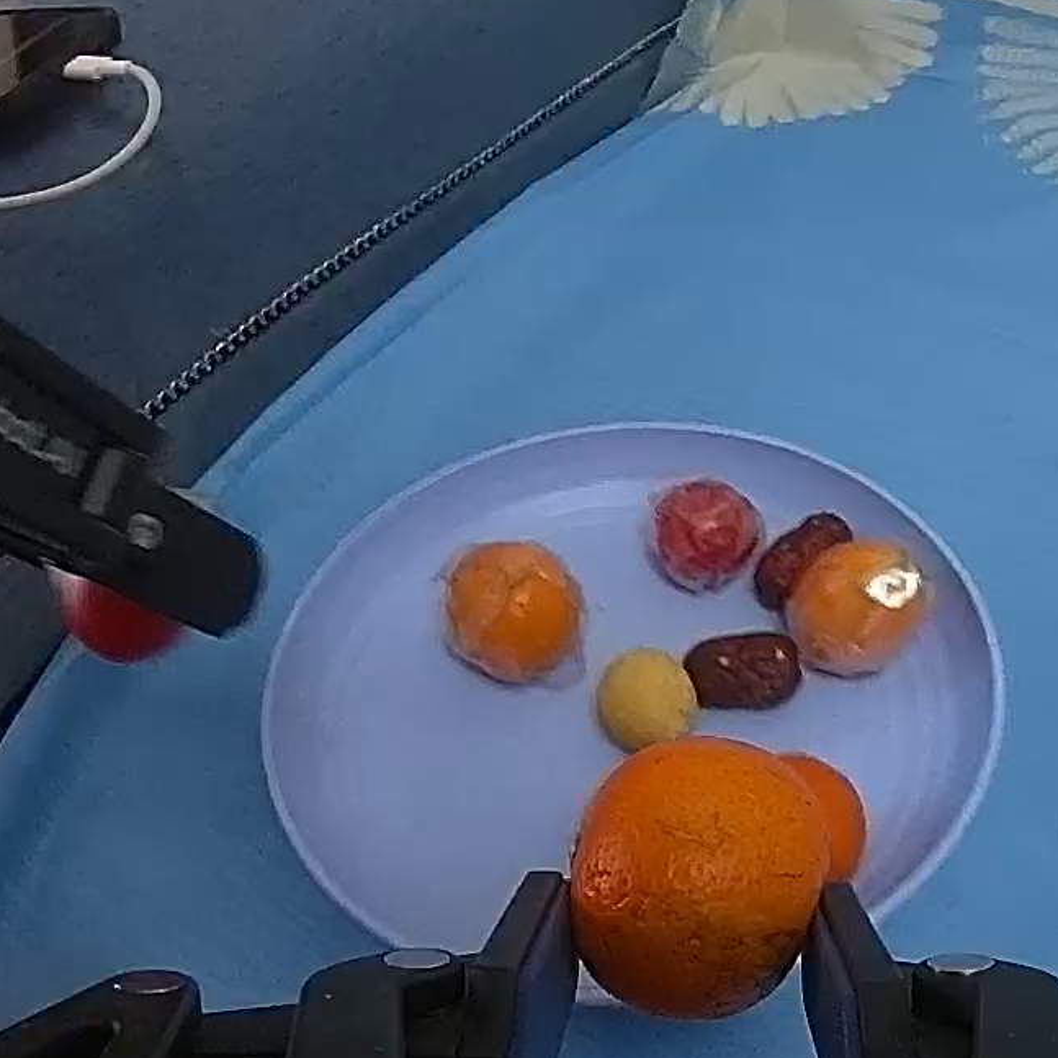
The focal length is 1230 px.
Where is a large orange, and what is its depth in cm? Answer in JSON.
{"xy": [695, 900], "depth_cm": 12.8}
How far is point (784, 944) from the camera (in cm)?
13.1
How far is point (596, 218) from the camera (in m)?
0.512
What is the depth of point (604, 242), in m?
0.503
